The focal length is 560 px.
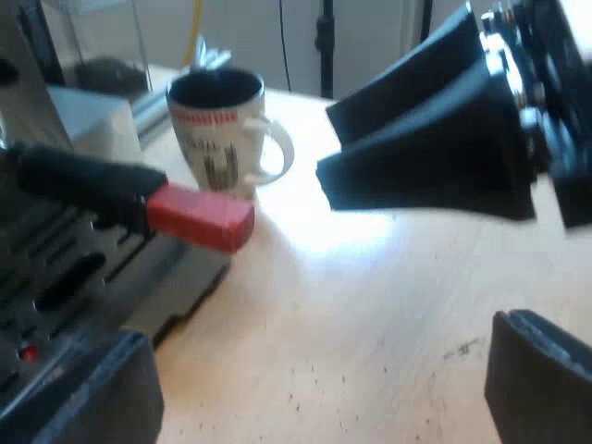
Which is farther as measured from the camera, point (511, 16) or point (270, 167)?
point (270, 167)

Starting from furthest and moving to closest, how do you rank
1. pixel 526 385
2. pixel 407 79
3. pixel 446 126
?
pixel 407 79 → pixel 446 126 → pixel 526 385

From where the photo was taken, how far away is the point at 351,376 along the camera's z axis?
14.43 inches

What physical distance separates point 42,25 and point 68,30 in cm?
3.6

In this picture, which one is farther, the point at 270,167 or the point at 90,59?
the point at 90,59

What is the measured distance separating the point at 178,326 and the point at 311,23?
2.685ft

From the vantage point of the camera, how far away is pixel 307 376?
367mm

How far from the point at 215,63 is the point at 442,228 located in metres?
0.367

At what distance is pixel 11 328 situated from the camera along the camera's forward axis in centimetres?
33.1

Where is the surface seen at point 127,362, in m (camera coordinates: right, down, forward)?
(-0.032, 0.023, 0.102)

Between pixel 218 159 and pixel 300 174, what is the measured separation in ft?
0.346

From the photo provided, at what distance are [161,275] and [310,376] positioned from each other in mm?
118

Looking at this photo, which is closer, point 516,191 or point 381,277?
point 516,191

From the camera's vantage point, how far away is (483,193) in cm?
20.6

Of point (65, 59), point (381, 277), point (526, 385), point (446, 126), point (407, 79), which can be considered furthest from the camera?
point (65, 59)

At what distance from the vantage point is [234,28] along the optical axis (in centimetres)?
113.8

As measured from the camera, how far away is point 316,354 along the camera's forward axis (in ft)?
1.248

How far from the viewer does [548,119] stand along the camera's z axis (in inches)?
6.72

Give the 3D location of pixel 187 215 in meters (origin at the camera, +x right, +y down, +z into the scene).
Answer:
(-0.053, -0.010, 0.256)

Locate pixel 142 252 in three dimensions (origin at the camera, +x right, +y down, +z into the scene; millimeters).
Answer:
(-108, 11, 377)

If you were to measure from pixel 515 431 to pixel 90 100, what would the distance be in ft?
1.568

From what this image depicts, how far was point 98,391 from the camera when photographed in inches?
3.60

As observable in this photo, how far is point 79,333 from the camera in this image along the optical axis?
329 millimetres
